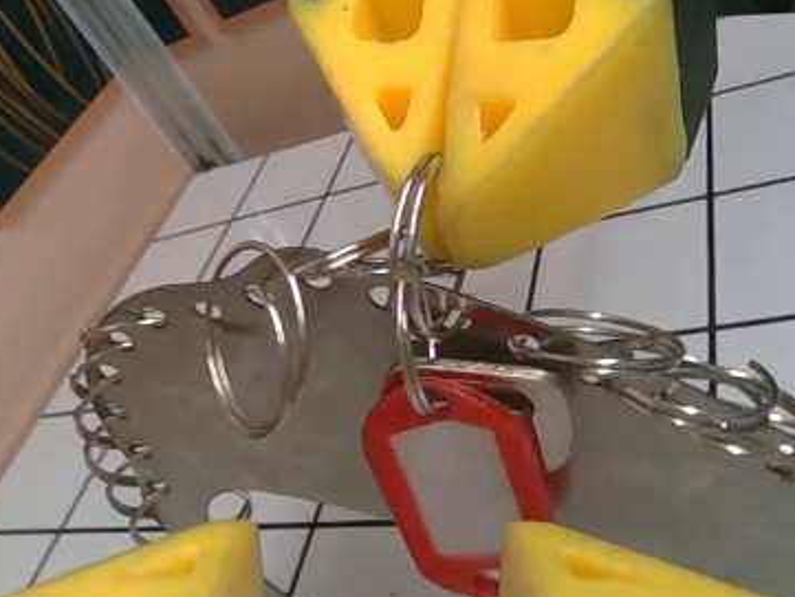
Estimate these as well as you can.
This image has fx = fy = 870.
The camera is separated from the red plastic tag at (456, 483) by 12.1 cm.
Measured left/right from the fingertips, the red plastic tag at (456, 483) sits 1.1 cm to the right.
